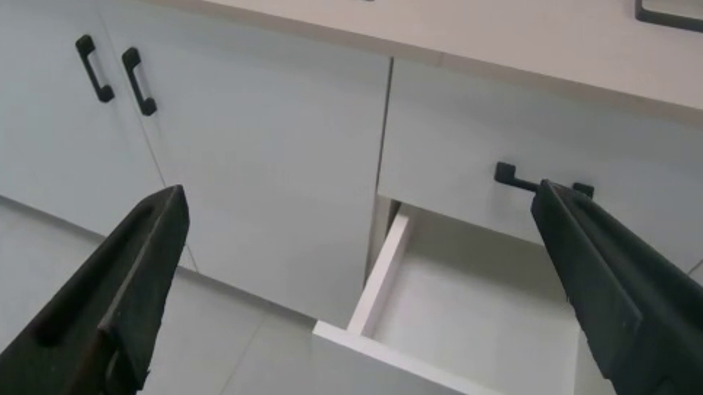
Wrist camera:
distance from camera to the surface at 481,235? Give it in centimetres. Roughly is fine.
about 80 cm

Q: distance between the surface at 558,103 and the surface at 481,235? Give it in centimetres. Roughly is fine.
about 39 cm

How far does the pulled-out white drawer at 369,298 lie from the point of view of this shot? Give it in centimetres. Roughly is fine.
about 61 cm

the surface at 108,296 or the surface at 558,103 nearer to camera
the surface at 108,296

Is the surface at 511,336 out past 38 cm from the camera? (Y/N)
Y

